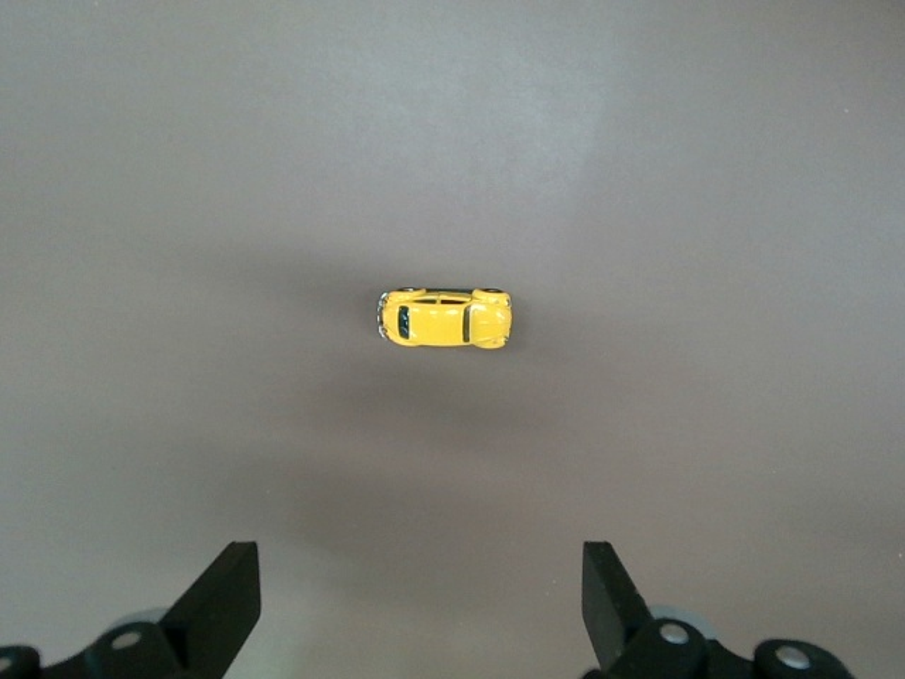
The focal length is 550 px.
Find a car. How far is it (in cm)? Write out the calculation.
Position in the image: (444, 317)
Edge pixels: (378, 318), (512, 318)
Apparent size = 512 - 378 = 134 px
Real size: about 10.8 cm
Depth = focal length * real size / apparent size = 550 * 10.8 / 134 = 44.3 cm
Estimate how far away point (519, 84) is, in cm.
41.3
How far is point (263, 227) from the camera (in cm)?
44.2
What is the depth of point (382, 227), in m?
0.442
